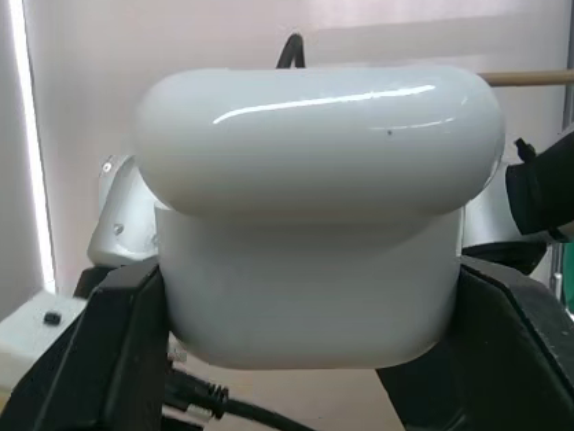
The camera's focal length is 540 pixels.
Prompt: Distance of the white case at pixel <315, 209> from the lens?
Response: About 3.0 inches.

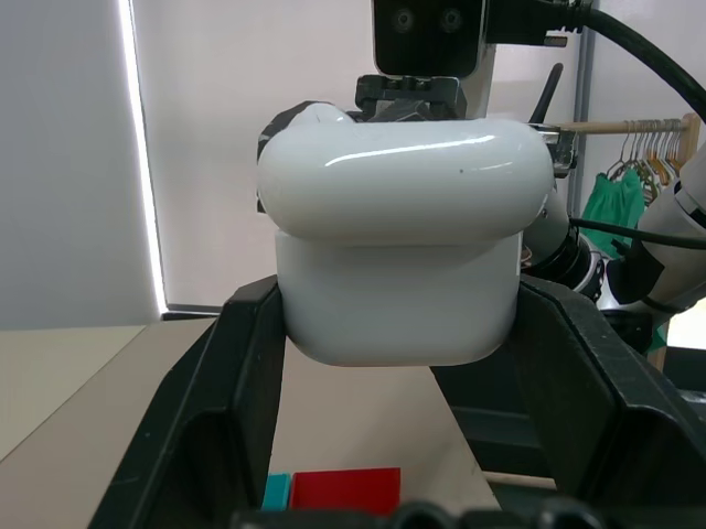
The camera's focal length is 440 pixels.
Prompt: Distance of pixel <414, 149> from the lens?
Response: About 2.8 inches.

